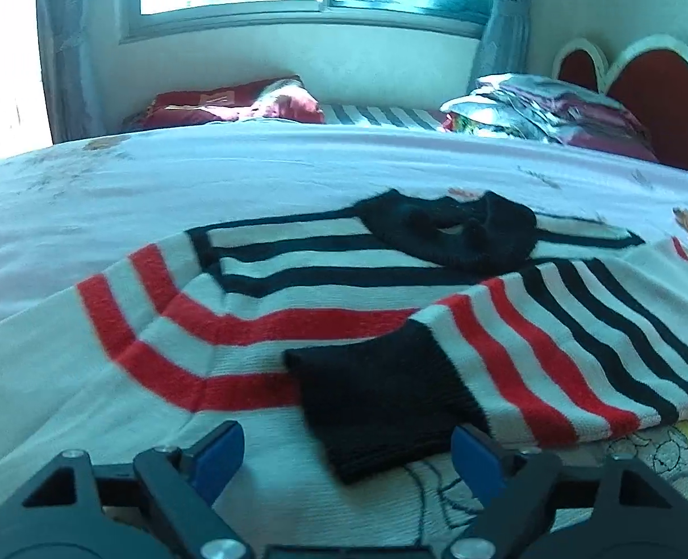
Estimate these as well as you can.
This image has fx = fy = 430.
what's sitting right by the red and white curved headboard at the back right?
a pile of folded bedding
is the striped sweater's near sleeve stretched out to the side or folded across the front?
folded across the front
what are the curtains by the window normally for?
They block light and give privacy at the window.
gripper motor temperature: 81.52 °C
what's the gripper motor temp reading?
The gripper motor temperature is 81.52 °C.
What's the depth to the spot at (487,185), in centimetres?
41.5cm
